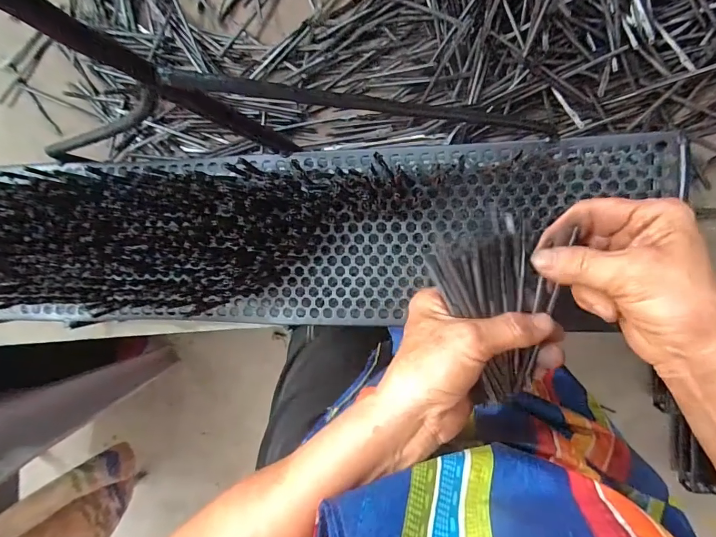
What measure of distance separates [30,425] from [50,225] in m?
0.586

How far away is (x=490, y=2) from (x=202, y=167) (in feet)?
0.905

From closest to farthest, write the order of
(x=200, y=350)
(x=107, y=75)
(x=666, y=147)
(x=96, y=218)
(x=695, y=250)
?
(x=695, y=250)
(x=666, y=147)
(x=96, y=218)
(x=107, y=75)
(x=200, y=350)

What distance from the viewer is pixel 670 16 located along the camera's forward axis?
326 millimetres

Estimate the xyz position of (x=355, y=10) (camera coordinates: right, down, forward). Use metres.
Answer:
(-0.001, -0.247, 0.386)

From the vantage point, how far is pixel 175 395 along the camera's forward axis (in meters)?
1.194

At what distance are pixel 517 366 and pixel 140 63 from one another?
262mm

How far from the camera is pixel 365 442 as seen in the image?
0.235 metres

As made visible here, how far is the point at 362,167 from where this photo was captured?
0.322 m

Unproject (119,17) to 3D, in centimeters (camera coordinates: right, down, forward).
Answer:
(-24.1, -25.6, 42.3)

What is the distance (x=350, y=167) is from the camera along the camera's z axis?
32.4cm

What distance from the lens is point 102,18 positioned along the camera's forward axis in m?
0.423

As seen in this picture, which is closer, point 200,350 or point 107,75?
point 107,75

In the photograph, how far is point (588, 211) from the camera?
239 mm

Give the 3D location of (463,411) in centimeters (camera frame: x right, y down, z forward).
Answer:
(6.6, 8.9, 24.9)

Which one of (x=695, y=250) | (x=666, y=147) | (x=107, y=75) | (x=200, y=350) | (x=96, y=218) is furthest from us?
(x=200, y=350)

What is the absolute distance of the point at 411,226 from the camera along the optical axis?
1.048 feet

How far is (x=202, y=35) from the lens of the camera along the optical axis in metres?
0.412

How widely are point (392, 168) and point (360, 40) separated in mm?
156

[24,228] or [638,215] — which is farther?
[24,228]

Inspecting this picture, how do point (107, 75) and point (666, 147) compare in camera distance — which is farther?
point (107, 75)

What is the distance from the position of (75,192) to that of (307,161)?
6.96 inches

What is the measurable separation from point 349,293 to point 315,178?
98mm
